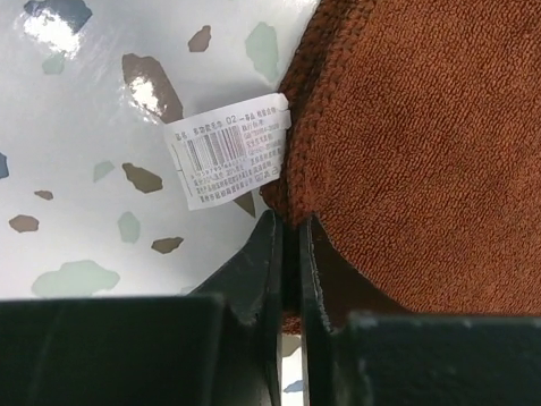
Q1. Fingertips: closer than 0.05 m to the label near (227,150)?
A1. yep

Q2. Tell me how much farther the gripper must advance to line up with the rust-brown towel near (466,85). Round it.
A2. 2 cm along the approach axis.

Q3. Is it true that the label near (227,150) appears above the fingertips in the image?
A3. Yep.

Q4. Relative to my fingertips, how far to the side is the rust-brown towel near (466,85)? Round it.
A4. Roughly 5 cm right for the rust-brown towel near (466,85).

